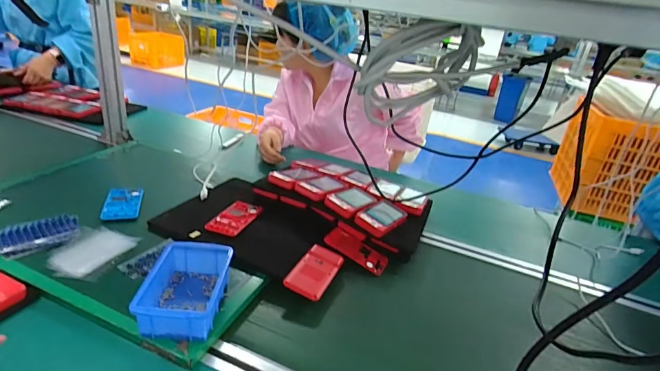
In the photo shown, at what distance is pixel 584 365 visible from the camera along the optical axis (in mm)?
580

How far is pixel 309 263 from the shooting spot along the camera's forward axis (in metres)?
0.66

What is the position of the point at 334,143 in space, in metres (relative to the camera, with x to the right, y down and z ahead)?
(0.015, -0.145, 1.336)

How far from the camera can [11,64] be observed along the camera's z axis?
170.3 cm

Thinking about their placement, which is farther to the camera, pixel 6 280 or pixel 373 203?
pixel 373 203

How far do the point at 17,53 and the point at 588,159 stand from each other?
2.62 metres

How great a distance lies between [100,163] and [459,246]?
38.01 inches

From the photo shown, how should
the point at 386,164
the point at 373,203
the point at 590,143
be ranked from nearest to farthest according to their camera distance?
1. the point at 373,203
2. the point at 386,164
3. the point at 590,143

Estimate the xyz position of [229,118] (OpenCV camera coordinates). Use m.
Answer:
(-0.694, -0.465, 2.709)

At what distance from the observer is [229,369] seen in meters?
0.50

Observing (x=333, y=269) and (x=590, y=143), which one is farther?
(x=590, y=143)

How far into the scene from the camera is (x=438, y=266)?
30.73 inches

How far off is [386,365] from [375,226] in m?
0.25

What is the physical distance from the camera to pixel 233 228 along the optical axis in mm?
721

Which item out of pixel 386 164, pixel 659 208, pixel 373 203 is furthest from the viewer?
pixel 386 164

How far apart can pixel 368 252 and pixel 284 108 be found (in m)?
0.79

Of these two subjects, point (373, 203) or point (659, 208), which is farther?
point (659, 208)

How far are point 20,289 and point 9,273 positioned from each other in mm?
46

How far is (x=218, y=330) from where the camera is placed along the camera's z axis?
0.54 metres

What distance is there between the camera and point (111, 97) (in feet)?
3.46

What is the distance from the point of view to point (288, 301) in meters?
0.62

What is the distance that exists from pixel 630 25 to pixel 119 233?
72.7cm

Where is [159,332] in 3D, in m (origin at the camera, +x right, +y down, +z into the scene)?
(-0.217, 0.187, 0.499)
